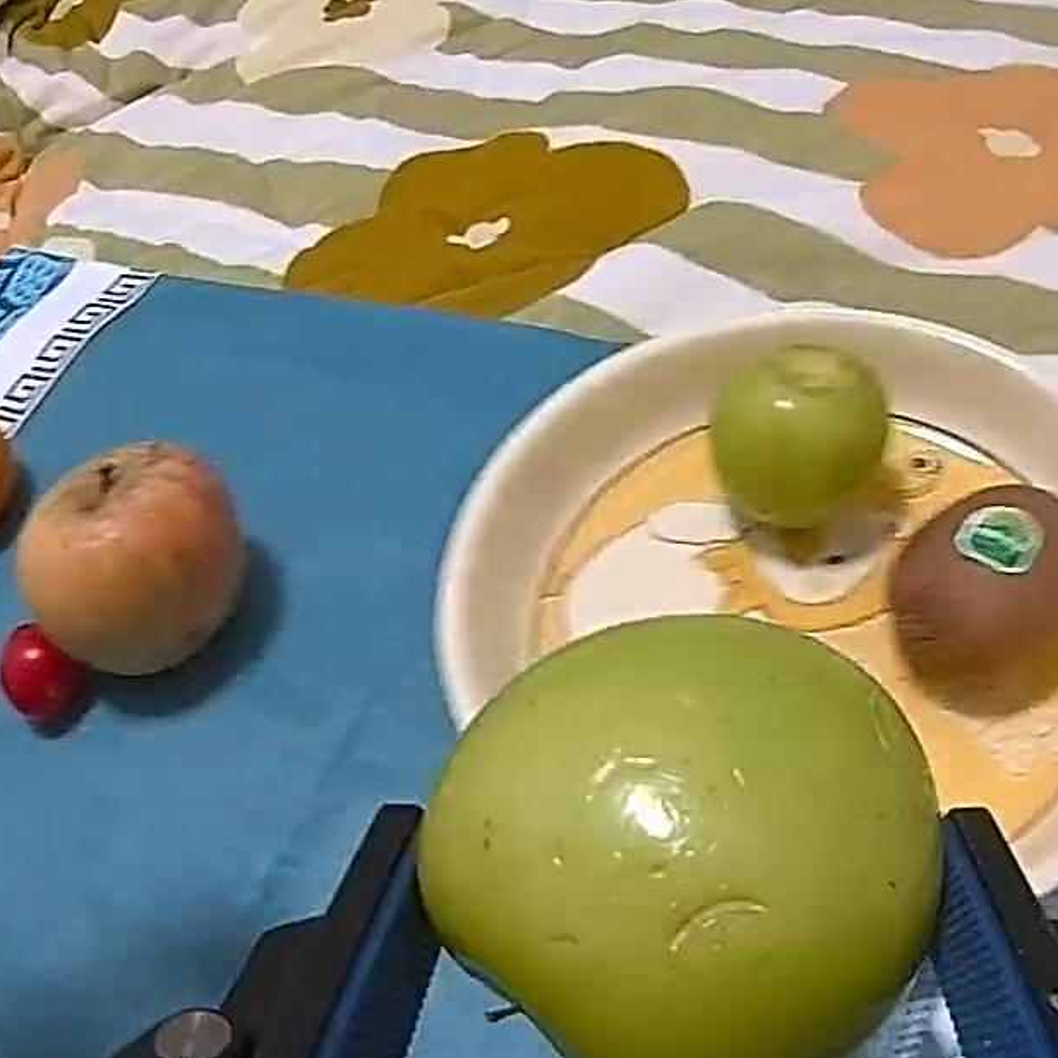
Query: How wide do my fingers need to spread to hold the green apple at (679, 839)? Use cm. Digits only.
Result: 5
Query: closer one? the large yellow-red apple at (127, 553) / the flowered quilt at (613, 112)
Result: large yellow-red apple
